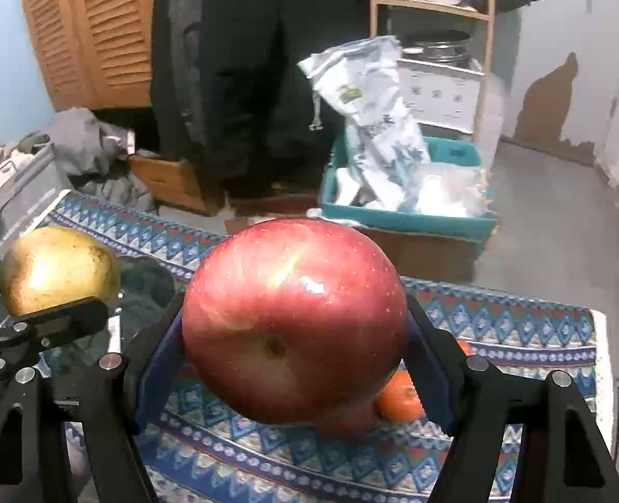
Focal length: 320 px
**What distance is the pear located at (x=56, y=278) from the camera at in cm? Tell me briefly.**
11.7 cm.

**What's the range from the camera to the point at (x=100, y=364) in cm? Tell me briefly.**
6.7 cm.

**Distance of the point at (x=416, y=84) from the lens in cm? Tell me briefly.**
About 65.6 cm.

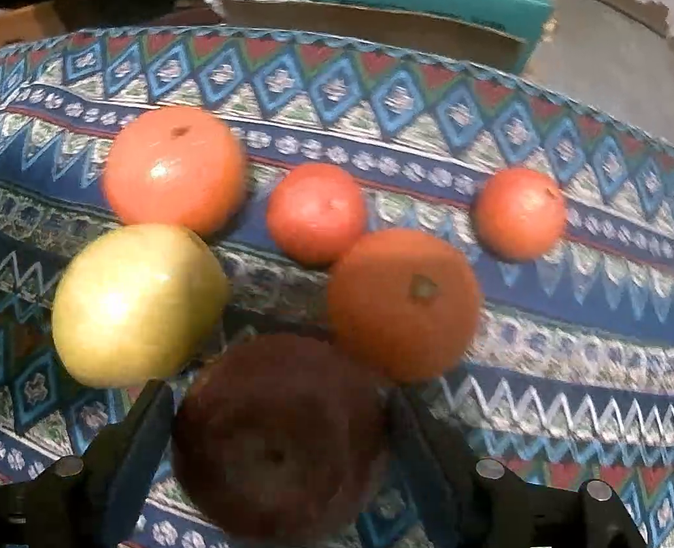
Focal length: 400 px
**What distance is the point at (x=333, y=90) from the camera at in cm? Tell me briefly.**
21.6 cm.

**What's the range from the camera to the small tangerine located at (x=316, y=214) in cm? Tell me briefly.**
16.3 cm.

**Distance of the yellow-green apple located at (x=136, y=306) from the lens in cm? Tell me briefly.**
About 12.2 cm.

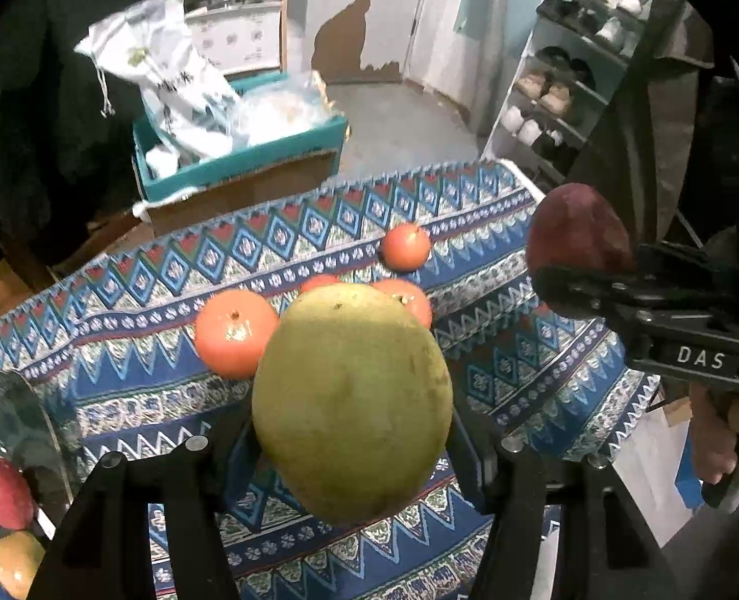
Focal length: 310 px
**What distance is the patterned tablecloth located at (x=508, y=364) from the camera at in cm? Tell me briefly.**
27.9 cm.

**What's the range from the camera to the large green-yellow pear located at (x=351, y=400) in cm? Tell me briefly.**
7.2 cm.

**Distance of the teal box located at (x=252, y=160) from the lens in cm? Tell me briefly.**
About 41.6 cm.

